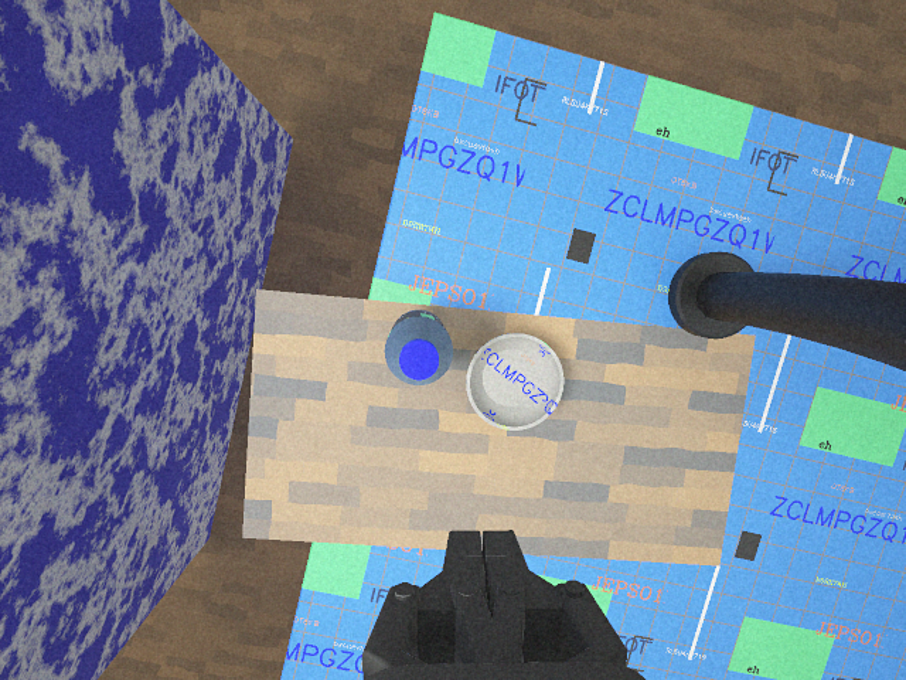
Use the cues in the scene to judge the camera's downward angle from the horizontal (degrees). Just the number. 82
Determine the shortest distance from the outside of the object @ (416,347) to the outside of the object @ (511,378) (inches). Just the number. 1
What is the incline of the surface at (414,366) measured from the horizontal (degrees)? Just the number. 0
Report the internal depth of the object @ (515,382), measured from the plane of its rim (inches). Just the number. 1
